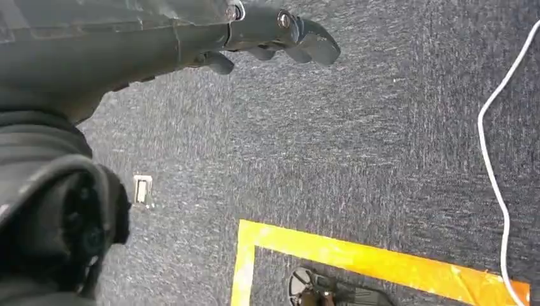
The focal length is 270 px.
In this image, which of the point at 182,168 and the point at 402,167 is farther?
the point at 182,168

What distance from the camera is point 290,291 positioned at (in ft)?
2.039

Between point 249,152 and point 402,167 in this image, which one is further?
point 249,152

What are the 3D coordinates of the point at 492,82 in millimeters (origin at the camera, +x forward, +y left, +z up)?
(479, -388, 127)

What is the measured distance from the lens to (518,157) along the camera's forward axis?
44.7 cm

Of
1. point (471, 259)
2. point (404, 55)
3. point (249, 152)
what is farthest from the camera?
point (249, 152)

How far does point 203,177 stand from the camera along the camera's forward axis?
32.89 inches

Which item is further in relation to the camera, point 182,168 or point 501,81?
point 182,168

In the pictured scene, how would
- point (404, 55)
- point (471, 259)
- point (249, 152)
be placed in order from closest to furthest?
point (471, 259), point (404, 55), point (249, 152)

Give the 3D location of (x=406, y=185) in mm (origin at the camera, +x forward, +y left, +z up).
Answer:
(532, -259, -61)

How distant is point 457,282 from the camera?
0.467 metres

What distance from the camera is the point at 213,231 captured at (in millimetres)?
794

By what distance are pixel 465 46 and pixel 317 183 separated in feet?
1.302

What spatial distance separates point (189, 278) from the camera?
0.826 metres

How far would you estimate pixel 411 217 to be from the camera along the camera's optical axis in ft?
1.706

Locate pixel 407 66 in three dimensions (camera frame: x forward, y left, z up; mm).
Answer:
(560, -274, 181)

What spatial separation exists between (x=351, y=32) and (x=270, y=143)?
33.1cm

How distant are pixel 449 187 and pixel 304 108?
0.351 m

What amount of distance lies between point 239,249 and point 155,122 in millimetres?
573

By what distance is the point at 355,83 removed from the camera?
2.010 ft

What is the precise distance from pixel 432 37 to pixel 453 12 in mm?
57

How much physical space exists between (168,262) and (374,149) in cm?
73.4

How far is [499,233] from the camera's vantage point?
0.446 meters
